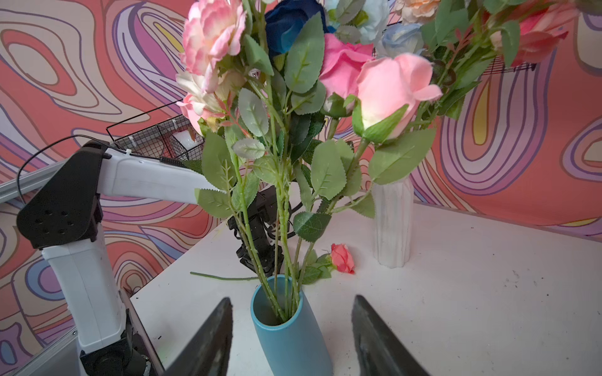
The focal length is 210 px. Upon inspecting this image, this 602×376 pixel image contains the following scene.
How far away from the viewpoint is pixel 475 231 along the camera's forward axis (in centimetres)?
53.7

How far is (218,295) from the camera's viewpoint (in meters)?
0.561

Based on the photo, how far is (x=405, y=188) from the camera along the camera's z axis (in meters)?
0.414

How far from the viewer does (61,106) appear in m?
0.504

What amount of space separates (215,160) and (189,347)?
209mm

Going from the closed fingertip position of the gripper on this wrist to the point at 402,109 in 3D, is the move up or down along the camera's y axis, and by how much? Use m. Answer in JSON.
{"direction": "up", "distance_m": 0.100}

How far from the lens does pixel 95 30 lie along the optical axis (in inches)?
20.65

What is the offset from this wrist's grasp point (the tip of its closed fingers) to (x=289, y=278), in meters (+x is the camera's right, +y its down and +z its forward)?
(-0.002, 0.066, 0.195)

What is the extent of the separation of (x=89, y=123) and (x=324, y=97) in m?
0.658

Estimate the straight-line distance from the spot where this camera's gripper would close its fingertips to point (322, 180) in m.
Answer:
0.121

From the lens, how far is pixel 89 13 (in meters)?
0.512

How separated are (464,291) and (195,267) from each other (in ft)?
2.296

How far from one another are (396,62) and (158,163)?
34.4cm

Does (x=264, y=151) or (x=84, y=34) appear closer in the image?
(x=264, y=151)

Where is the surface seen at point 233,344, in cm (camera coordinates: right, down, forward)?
(-12.2, 31.5, 45.3)

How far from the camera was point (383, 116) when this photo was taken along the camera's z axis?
5.89 inches

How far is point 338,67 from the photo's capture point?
0.556 feet

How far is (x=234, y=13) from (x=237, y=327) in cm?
53.5

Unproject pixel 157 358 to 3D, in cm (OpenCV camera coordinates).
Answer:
(-29.1, 35.0, 46.2)

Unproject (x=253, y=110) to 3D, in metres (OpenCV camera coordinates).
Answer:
(-0.032, -0.062, 0.183)

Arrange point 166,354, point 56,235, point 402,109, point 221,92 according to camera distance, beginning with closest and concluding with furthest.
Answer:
point 402,109
point 221,92
point 56,235
point 166,354

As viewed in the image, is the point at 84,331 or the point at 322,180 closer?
the point at 322,180

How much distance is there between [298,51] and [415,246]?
1.784 ft

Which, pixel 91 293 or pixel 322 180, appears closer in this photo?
pixel 322 180

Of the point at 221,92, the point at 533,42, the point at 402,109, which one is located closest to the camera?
the point at 402,109

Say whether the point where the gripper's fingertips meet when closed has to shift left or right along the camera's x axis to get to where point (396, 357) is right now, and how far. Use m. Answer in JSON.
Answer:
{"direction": "right", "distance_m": 0.031}

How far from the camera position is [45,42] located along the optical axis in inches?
18.48
